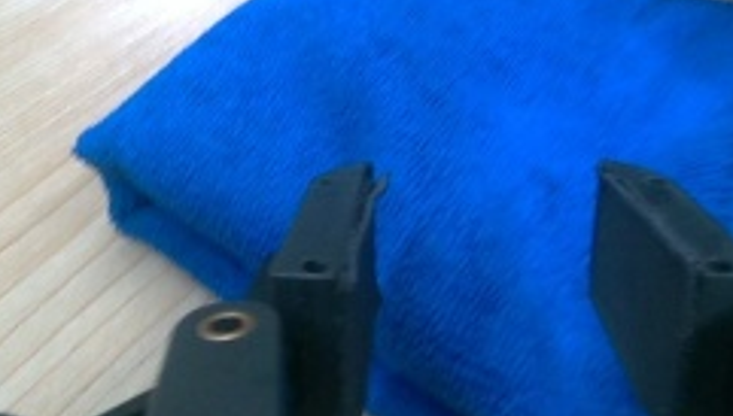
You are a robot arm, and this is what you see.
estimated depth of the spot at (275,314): 7.2 cm
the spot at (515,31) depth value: 17.6 cm
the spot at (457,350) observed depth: 10.4 cm
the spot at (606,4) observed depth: 18.4 cm
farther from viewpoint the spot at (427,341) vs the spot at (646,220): The spot at (427,341)
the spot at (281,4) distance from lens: 16.2 cm
